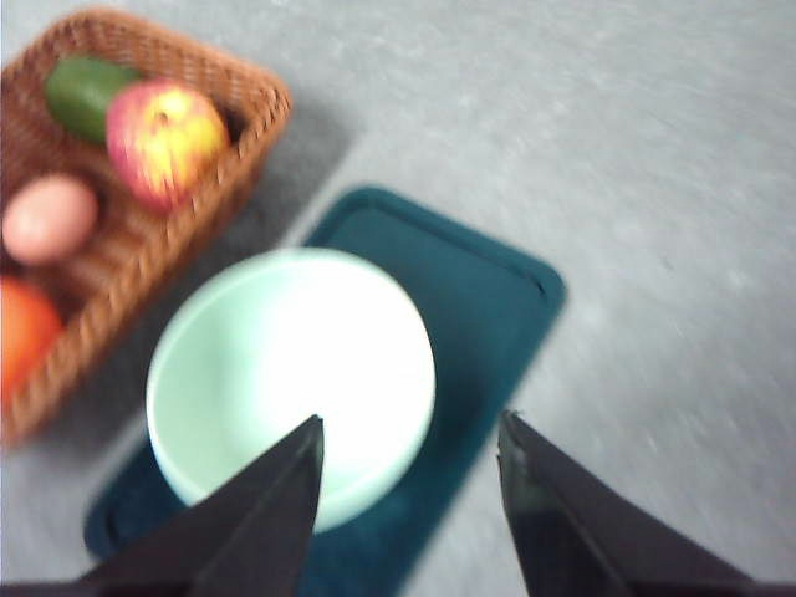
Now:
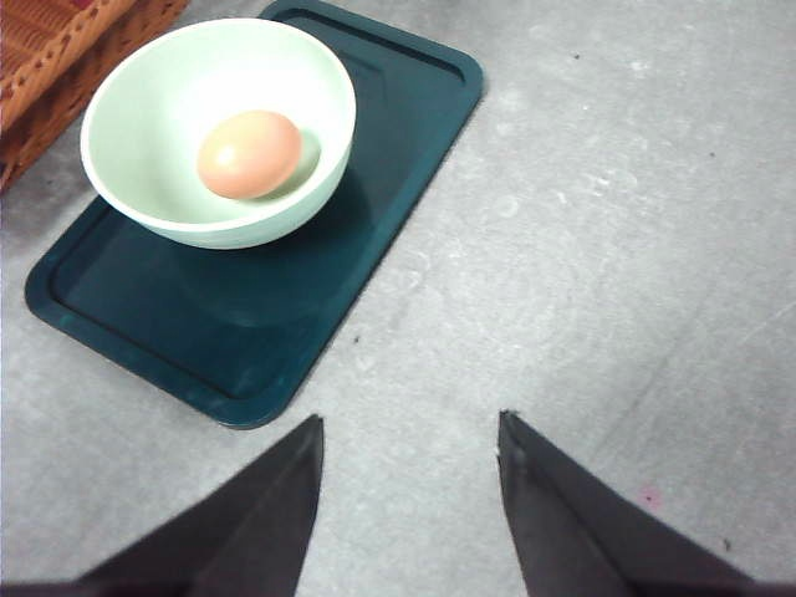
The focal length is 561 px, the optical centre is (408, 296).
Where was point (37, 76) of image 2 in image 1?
[104, 322]
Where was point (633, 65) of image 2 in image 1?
[733, 280]
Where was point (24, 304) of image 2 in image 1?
[82, 540]
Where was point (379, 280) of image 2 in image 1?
[451, 542]
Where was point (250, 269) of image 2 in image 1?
hidden
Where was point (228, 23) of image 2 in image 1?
[302, 264]
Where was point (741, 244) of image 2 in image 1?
out of view
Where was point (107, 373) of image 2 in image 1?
out of view
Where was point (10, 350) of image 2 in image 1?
hidden
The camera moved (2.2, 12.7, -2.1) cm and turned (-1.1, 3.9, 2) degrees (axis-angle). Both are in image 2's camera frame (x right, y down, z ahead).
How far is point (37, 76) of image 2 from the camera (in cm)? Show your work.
Same point in image 1: (104, 322)
Lens distortion: small
Corrected for the turn = (104, 322) rotated by (1.1, -3.9, -2) degrees = (54, 324)
Parallax in y = 324 − 76 = 248 px
Pixels from centre = 324 − 296 = 28 px
Depth = (focal length × move down − pixels from centre × move ahead) / parallax = (561 × 12.7 − 28 × (-2.1)) / 248 = (7124.7 − (-58.8)) / 248 = 7183.5 / 248 = 29.0 cm
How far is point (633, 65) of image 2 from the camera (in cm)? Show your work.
Same point in image 1: (733, 280)
Lens distortion: small
Corrected for the turn = (733, 280) rotated by (1.1, -3.9, -2) degrees = (683, 260)
Parallax in y = 260 − 65 = 195 px
Pixels from centre = 260 − 296 = -36 px
Depth = (focal length × move down − pixels from centre × move ahead) / parallax = (561 × 12.7 − (-36) × (-2.1)) / 195 = (7124.7 − 75.6) / 195 = 7049.1 / 195 = 36.1 cm
